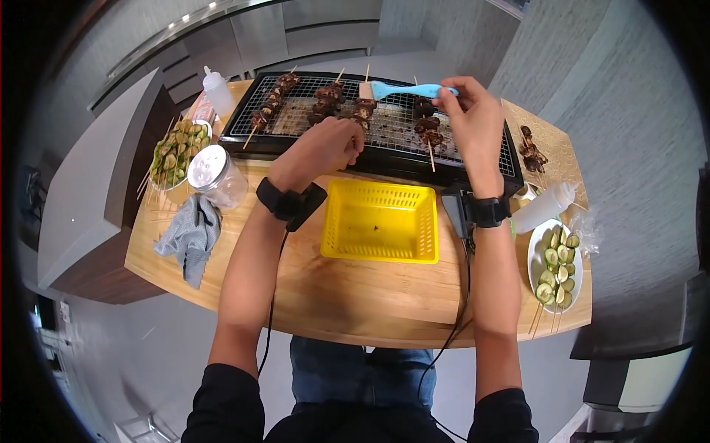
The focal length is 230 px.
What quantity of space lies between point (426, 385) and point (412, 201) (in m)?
0.43

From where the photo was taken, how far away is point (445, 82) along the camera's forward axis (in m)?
0.24

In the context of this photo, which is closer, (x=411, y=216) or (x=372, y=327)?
(x=372, y=327)

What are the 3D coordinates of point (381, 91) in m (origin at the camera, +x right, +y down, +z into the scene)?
(0.024, -0.199, 0.316)

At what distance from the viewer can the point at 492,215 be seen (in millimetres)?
234

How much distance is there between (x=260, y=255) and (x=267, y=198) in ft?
0.22

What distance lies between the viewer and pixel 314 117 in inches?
13.88

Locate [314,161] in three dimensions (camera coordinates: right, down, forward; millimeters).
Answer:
(-57, -63, 241)

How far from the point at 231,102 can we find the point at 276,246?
0.34 meters

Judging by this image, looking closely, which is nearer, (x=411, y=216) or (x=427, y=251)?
(x=427, y=251)

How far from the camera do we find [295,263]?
1.093 ft

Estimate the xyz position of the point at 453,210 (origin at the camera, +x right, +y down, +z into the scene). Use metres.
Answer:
(0.113, -0.011, 0.282)

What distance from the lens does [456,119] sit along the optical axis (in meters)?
0.24

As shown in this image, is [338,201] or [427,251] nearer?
[427,251]

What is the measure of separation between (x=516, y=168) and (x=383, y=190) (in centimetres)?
28.0

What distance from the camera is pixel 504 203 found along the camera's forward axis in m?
0.22

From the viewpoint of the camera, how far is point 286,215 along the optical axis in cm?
24.8

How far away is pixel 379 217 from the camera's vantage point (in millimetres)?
369

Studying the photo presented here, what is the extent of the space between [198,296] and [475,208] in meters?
0.46

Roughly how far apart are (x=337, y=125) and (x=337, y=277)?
21.4cm

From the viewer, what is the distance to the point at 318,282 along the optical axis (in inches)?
12.87
